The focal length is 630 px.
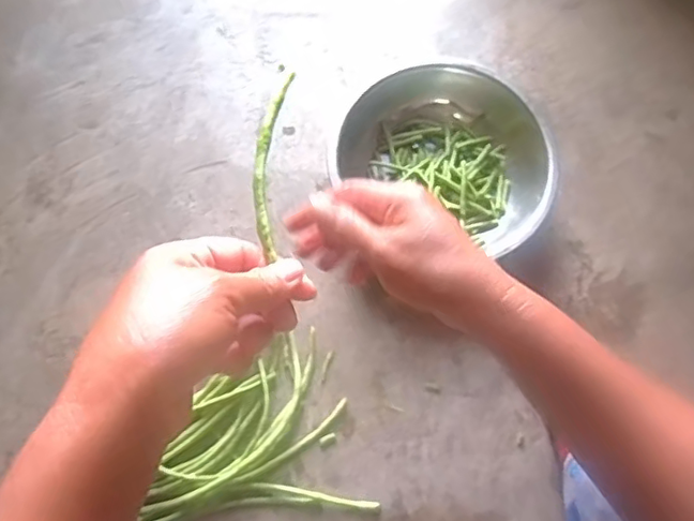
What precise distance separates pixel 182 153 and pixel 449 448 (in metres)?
0.48

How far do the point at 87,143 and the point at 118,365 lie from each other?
0.66 m

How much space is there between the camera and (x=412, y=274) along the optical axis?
357mm

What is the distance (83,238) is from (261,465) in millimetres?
346

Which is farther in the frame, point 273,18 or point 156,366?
point 273,18

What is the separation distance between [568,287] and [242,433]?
42.1cm

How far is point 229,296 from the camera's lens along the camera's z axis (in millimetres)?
272

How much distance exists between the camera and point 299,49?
0.87 metres

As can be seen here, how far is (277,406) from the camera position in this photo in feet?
2.29

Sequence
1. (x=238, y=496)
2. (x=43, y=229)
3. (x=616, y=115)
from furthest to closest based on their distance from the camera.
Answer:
(x=616, y=115) → (x=43, y=229) → (x=238, y=496)

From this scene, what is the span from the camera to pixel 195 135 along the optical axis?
80.5 centimetres

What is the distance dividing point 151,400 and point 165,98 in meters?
0.67

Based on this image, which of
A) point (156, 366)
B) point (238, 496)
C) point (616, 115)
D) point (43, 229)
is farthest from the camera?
point (616, 115)

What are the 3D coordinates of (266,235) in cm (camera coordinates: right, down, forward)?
(-4.2, -1.3, 32.6)

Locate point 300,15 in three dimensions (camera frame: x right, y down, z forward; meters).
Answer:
(-0.066, -0.346, 0.892)

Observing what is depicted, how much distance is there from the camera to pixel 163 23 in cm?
86.7

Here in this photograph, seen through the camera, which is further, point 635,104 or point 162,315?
point 635,104

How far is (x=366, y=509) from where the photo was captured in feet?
2.21

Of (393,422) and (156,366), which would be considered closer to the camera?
(156,366)

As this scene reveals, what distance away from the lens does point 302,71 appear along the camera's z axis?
85.6 cm

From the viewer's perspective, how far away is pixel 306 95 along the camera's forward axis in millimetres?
841

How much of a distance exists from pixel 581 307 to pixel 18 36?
0.82 meters

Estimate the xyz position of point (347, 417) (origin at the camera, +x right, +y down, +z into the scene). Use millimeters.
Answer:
(0, 174, 703)
